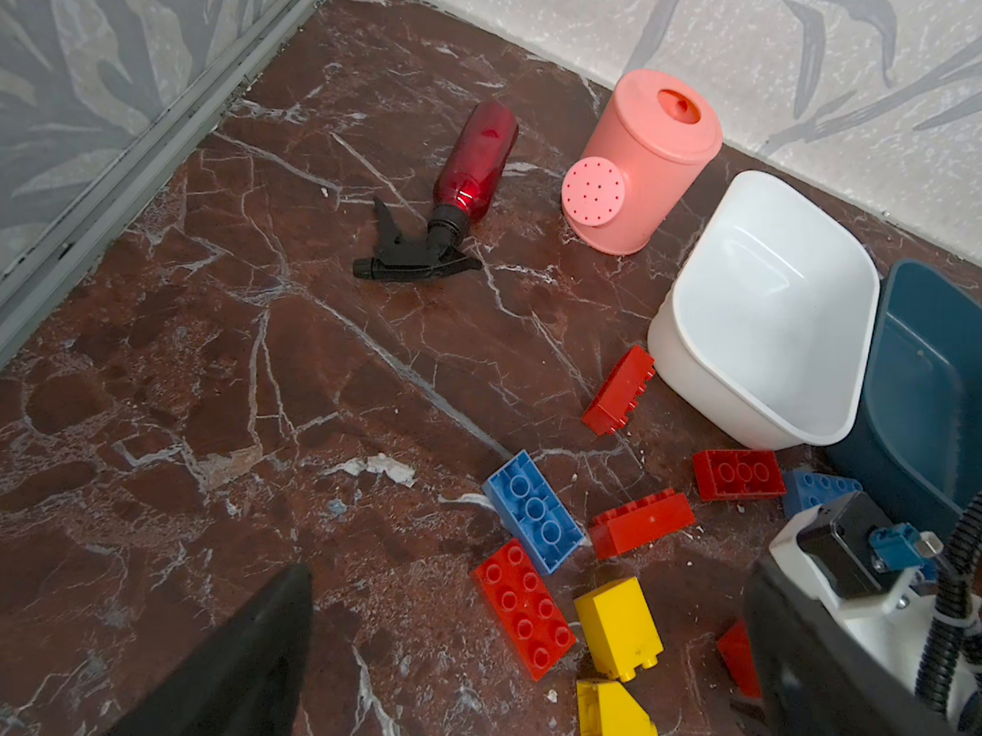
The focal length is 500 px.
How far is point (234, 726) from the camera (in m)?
0.074
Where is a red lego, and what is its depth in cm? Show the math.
Pixel: (532, 619)
Opposite edges: (501, 623), (549, 596)
Size in the image = sqrt((549 - 501)^2 + (623 - 596)^2) = 55 px
Actual size ≈ 3.1 cm
Distance = focal length * actual size / size in the image = 500 * 3.1 / 55 = 28.2 cm
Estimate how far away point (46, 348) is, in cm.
28.9
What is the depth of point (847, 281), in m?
0.482
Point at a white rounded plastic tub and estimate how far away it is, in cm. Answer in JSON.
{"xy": [762, 325], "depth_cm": 47.6}
